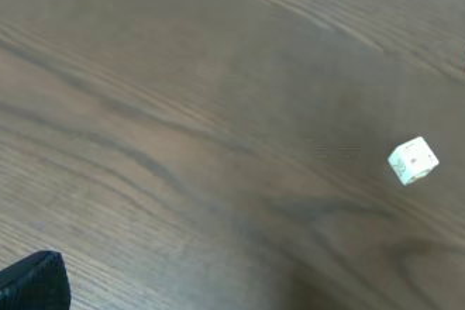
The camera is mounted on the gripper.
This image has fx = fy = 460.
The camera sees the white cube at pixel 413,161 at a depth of 426 millimeters.
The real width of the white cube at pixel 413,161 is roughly 38 millimeters.
